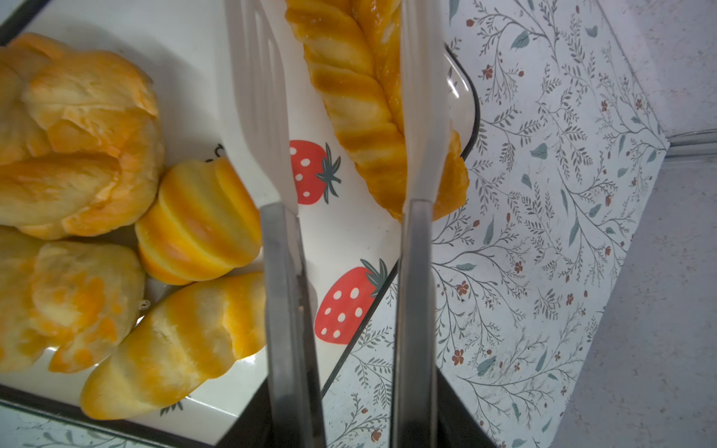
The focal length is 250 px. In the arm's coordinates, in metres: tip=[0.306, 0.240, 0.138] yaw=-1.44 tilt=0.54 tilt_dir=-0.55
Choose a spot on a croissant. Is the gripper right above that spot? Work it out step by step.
Croissant: pixel (202, 329)
Where the gripper would land: (302, 275)
Offset right in the image ≈ -0.063 m
Offset up in the image ≈ -0.013 m
Image right, in the arm's axes = (cos(yaw), sin(yaw)) = (cos(-1.44), sin(-1.44)) = (0.130, -0.991)
Image up, in the arm's axes = (-sin(yaw), cos(yaw)) = (0.991, 0.130)
Move = offset right · image right + offset up · image up = -0.063 · (0.130, -0.991) + (-0.013) · (0.991, 0.130) = (-0.021, 0.061) m
Target = tip + move = (0.306, 0.240) + (-0.021, 0.061) = (0.285, 0.301) m
Length of the move = √((-0.021)² + 0.061²) = 0.065 m
Lined up (within 0.02 m)? 0.065 ≥ 0.02, so no
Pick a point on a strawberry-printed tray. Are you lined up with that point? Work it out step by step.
Strawberry-printed tray: pixel (158, 33)
Where the gripper would land: (302, 275)
Offset right in the image ≈ -0.087 m
Offset up in the image ≈ 0.153 m
Image right, in the arm's axes = (cos(yaw), sin(yaw)) = (cos(-1.44), sin(-1.44)) = (0.130, -0.991)
Image up, in the arm's axes = (-sin(yaw), cos(yaw)) = (0.991, 0.130)
Move = offset right · image right + offset up · image up = -0.087 · (0.130, -0.991) + 0.153 · (0.991, 0.130) = (0.140, 0.106) m
Target = tip + move = (0.306, 0.240) + (0.140, 0.106) = (0.446, 0.346) m
Length of the move = √(0.140² + 0.106²) = 0.176 m
Lined up (within 0.02 m)? 0.176 ≥ 0.02, so no
